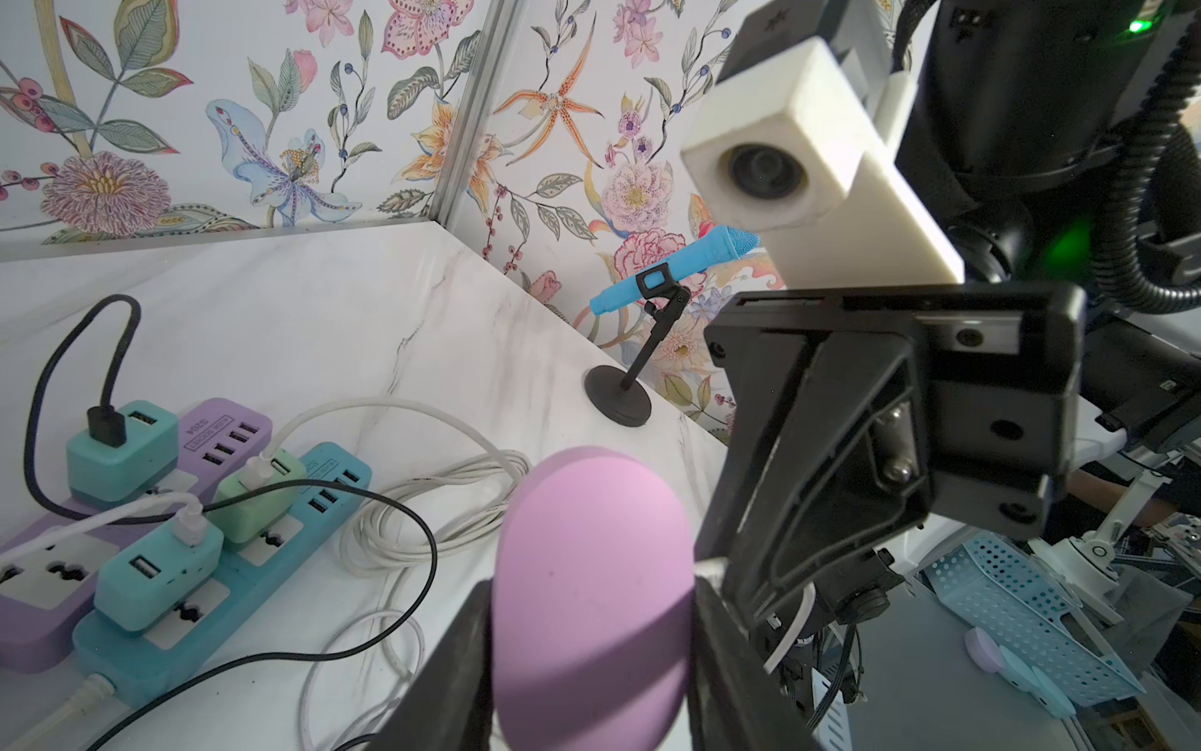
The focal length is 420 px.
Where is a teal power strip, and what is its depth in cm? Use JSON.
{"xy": [147, 661], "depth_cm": 20.7}
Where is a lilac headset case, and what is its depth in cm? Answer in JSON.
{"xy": [619, 608], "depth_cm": 7.2}
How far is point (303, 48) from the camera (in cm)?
48.4
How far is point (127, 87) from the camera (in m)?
0.380
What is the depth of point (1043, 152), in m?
0.126
